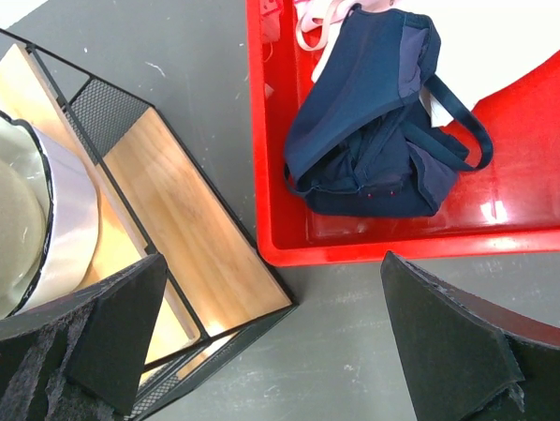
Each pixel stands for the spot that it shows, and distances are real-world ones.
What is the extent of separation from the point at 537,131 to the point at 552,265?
0.357ft

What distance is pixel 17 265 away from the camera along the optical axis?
0.195 metres

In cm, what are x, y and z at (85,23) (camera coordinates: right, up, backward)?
(-27.8, 26.7, -52.3)

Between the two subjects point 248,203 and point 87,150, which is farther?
point 248,203

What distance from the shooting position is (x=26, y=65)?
0.949 feet

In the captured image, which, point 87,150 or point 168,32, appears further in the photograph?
point 168,32

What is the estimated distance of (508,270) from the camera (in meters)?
0.297

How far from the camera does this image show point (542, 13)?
264 mm

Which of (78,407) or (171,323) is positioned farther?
(171,323)

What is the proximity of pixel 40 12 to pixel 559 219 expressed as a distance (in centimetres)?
72.4

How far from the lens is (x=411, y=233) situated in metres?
0.322

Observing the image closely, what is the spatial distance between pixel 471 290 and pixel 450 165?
107 mm

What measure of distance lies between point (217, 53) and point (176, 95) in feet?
0.230

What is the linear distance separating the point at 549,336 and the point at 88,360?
10.2cm

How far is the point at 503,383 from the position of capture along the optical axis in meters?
0.070

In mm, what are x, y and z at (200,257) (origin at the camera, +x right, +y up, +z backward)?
(-84, -50, -392)

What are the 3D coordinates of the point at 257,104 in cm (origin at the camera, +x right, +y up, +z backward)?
(-1.8, 8.8, -30.5)

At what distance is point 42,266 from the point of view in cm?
19.6

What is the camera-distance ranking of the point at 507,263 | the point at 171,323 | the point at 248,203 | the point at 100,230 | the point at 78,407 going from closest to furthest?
the point at 78,407, the point at 171,323, the point at 100,230, the point at 507,263, the point at 248,203

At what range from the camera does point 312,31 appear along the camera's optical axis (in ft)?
1.187

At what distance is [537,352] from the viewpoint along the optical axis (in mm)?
61

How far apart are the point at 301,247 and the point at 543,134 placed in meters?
0.218

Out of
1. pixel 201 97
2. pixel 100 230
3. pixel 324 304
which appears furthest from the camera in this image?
pixel 201 97
